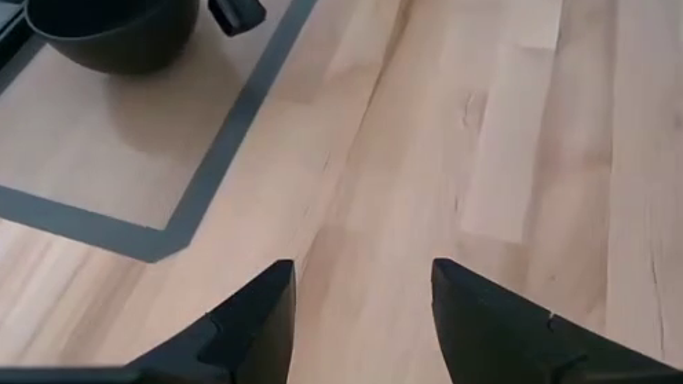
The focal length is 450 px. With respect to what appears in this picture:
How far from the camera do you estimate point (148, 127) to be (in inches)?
15.18

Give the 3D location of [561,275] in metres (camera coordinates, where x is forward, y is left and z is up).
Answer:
(0.281, -0.137, -0.053)

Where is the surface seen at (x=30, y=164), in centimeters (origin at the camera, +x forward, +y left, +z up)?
(37.7, 27.1, 2.4)

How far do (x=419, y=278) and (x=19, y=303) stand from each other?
283mm

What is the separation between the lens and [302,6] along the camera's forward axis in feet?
1.48

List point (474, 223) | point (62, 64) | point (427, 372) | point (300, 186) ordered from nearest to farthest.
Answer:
point (427, 372) < point (474, 223) < point (300, 186) < point (62, 64)

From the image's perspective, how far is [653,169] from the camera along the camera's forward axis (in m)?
0.32

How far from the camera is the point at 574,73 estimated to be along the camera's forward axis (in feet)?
1.21

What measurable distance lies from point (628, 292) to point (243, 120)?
304 millimetres

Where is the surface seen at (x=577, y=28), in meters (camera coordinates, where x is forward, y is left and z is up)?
(0.395, -0.204, 0.142)

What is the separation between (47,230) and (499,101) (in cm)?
37.1

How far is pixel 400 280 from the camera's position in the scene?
0.29 metres

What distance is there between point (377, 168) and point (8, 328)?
286 millimetres

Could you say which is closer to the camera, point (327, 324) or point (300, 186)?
point (327, 324)

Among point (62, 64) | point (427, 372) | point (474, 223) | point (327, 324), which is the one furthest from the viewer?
point (62, 64)

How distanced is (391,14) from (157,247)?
298mm

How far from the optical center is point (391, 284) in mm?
289

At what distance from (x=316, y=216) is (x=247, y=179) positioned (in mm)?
66

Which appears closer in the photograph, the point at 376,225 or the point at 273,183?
the point at 376,225

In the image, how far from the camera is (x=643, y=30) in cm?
38.6

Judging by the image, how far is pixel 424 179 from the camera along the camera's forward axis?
329 mm

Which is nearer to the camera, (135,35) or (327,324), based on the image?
(327,324)

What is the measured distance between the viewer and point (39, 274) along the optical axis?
1.044 ft
